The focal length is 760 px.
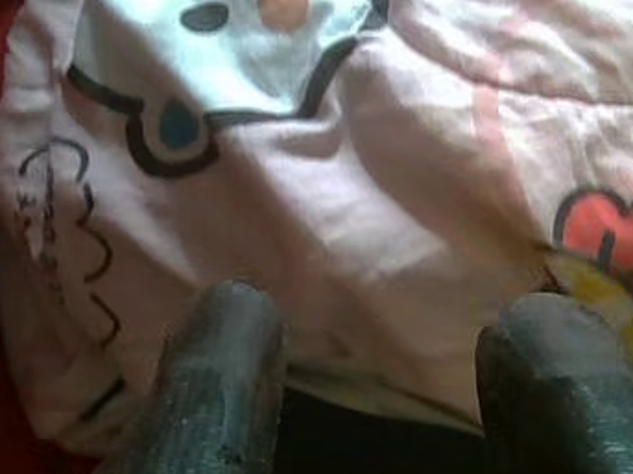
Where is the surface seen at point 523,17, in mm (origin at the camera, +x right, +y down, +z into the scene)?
(84, -89, 308)

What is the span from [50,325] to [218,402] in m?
0.43

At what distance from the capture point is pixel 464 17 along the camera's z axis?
31.9 cm

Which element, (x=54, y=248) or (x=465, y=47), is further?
(x=54, y=248)

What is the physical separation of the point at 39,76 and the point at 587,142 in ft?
1.04

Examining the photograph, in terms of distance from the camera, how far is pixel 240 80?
33.6 centimetres

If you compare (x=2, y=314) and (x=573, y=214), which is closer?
(x=573, y=214)

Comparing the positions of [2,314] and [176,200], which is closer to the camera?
[176,200]

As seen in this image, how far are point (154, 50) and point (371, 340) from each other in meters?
0.17

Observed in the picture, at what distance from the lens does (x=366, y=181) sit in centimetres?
31.1

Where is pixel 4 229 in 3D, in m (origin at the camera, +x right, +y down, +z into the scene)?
(-0.191, -0.004, 0.458)

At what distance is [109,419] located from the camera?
1.636 ft

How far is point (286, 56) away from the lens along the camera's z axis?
1.102 feet

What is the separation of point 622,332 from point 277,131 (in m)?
0.16

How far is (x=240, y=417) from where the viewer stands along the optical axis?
0.224 feet

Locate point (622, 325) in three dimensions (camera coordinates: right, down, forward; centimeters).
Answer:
(11.2, 3.2, 26.8)

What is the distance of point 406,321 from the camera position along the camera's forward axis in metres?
0.31

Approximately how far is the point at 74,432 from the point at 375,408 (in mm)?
222

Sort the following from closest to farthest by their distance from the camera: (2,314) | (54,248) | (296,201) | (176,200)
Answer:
(296,201)
(176,200)
(54,248)
(2,314)

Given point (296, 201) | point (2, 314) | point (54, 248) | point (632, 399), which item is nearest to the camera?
point (632, 399)

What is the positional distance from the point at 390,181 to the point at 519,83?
63mm

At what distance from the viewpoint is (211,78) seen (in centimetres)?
33.8

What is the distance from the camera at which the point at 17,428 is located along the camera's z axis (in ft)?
1.65
